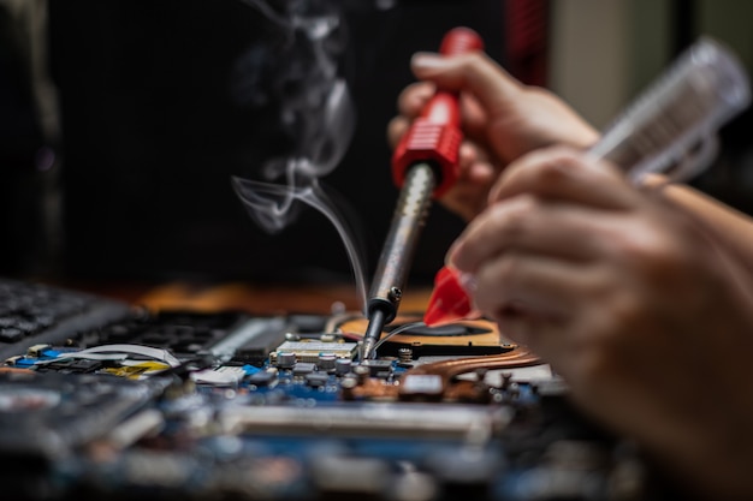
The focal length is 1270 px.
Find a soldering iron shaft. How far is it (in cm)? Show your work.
Position in the image: (398, 251)
Edges: (365, 357), (425, 162)
Apparent size = √((425 − 365)² + (357 − 162)²) = 204 px
Actual size ≈ 10.0 cm
Distance = focal length × actual size ÷ apparent size = 1270 × 10.0 ÷ 204 = 62.3 cm
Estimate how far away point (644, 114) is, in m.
0.473
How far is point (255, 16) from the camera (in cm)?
84.8
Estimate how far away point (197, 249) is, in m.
0.900
